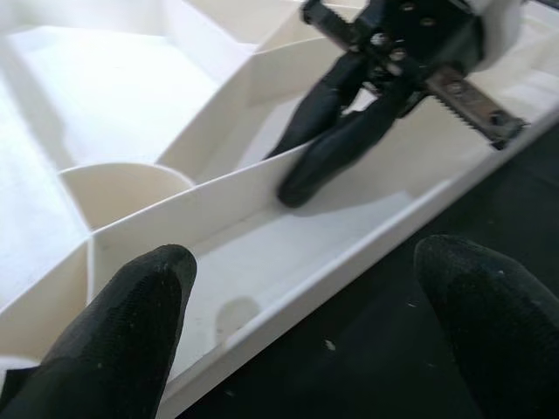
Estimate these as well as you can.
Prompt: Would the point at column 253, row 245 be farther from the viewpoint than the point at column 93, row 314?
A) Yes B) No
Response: A) Yes

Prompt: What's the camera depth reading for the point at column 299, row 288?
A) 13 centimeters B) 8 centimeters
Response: A) 13 centimeters

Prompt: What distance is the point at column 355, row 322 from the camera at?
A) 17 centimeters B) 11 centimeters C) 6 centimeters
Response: A) 17 centimeters

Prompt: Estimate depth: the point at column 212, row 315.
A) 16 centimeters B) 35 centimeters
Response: A) 16 centimeters

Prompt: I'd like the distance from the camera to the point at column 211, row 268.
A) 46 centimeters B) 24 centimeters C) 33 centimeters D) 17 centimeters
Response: D) 17 centimeters

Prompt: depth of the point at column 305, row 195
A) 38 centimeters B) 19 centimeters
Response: B) 19 centimeters

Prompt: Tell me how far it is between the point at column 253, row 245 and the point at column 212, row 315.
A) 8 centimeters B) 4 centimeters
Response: B) 4 centimeters

